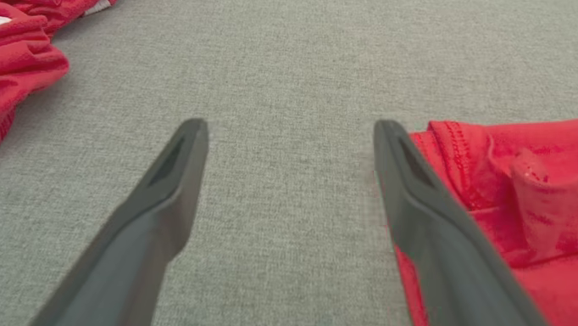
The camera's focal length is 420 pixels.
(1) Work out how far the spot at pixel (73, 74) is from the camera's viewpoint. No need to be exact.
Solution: about 24 cm
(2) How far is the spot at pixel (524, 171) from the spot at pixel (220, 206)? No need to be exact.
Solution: about 13 cm
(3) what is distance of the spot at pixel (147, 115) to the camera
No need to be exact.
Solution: about 22 cm
